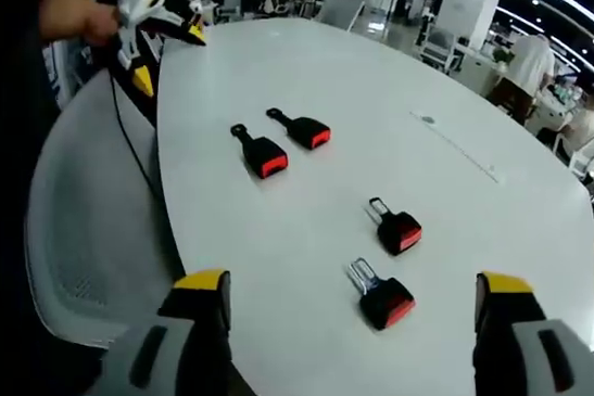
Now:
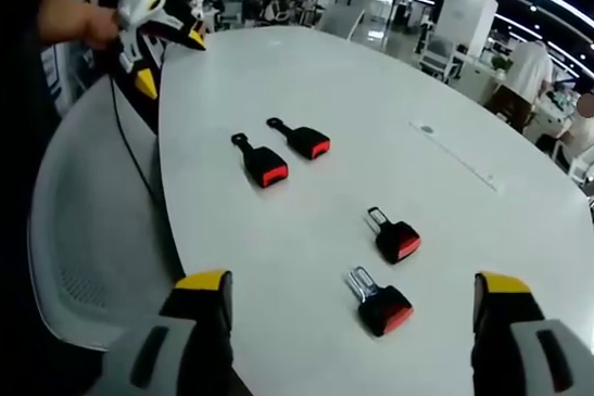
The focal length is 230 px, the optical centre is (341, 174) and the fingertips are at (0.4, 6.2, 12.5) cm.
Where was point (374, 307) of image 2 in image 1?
[375, 300]
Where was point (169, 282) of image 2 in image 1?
[169, 280]
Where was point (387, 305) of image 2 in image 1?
[388, 297]
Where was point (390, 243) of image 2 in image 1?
[391, 234]
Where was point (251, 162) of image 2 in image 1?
[250, 153]
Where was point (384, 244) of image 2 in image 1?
[386, 235]
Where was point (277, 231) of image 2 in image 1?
[277, 223]
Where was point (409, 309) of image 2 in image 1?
[411, 302]
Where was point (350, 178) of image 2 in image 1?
[350, 168]
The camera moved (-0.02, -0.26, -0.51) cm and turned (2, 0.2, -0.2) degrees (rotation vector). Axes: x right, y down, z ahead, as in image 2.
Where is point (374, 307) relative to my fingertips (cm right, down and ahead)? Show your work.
In image 1: (375, 300)
Lens distortion: too large to triangulate
Depth by eye ~ 21.5 cm
Right of the camera ~ 3.5 cm
Down from the camera ~ 14.3 cm
From the fingertips = (right, down, depth) - fingertips = (3.5, 14.3, 21.5) - (0.4, 6.2, 12.5) = (3.1, 8.1, 9.0) cm
If I closed now, would that point be between the fingertips? no
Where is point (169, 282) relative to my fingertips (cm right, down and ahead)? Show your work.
In image 1: (169, 280)
Lens distortion: too large to triangulate
Depth by eye ~ 20.0 cm
Right of the camera ~ -21.1 cm
Down from the camera ~ 13.3 cm
From the fingertips = (right, down, depth) - fingertips = (-21.1, 13.3, 20.0) - (0.4, 6.2, 12.5) = (-21.5, 7.1, 7.5) cm
If I closed now, would that point be between the fingertips? no
